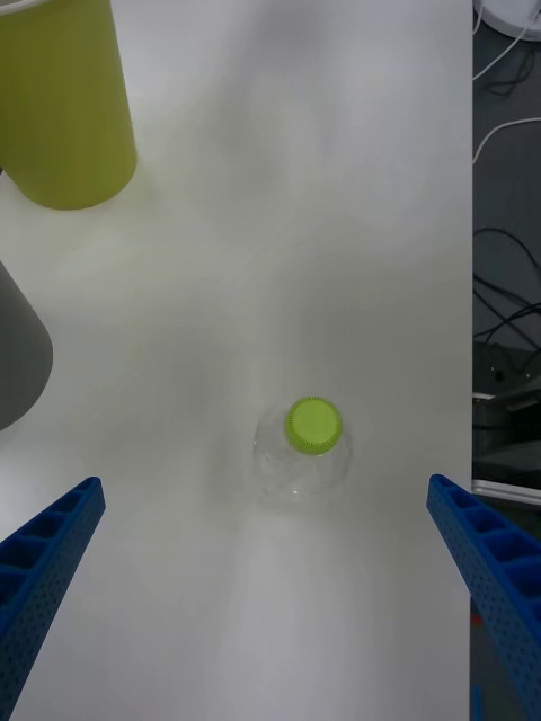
To bring the large yellow-green tapered bin at [64, 114] to the middle of the view, should the viewport pan right or left?
Answer: left
To slide the large gray tapered paper-cup-shaped bin at [25, 349] to the horizontal centre of the photo, which way should it move, left or right?
Answer: right
